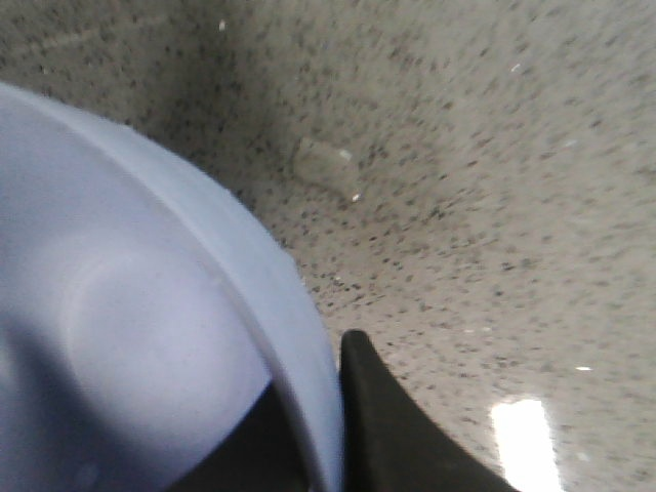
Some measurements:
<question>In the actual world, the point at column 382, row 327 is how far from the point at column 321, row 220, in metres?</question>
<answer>Estimated: 0.05m.</answer>
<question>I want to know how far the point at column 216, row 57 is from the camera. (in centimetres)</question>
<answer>Estimated at 20cm.</answer>
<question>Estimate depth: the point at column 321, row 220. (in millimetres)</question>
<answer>It's roughly 197mm from the lens.</answer>
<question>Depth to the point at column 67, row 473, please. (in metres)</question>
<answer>Close to 0.14m.</answer>
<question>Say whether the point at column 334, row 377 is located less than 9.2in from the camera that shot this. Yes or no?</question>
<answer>yes</answer>
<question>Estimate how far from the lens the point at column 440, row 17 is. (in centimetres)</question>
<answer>It's 19cm away.</answer>
